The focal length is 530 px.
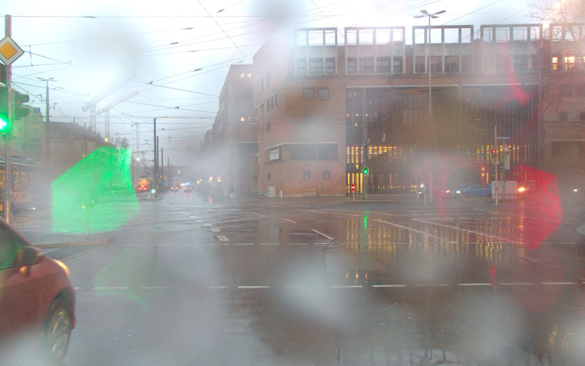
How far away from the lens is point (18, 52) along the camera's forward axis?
1026cm

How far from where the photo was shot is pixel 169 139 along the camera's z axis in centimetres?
5709

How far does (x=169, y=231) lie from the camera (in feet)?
187

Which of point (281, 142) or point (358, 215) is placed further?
point (281, 142)

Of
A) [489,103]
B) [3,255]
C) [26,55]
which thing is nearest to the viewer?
[3,255]

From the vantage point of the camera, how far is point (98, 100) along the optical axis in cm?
1098

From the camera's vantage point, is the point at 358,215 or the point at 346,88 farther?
the point at 346,88

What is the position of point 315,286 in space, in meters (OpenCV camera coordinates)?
(0.36, 1.51, 8.19)

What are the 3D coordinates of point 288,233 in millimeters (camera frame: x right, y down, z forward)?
(-546, 6211, 68401)

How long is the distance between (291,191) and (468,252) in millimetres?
29333

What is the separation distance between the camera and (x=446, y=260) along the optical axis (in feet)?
137

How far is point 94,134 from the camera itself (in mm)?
10979

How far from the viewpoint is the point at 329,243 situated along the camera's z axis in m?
14.1

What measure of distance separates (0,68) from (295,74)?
58212mm

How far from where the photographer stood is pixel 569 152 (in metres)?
79.0

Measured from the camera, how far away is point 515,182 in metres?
43.8

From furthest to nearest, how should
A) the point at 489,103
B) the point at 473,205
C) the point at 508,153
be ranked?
1. the point at 489,103
2. the point at 508,153
3. the point at 473,205

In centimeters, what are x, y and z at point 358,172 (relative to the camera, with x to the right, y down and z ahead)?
(822, -129, 6616)

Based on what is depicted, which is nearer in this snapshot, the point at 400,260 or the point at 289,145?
the point at 400,260

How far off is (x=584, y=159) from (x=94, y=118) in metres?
67.3

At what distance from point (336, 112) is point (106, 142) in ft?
186

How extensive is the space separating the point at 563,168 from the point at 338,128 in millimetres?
27917

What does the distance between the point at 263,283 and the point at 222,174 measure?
71.3 m
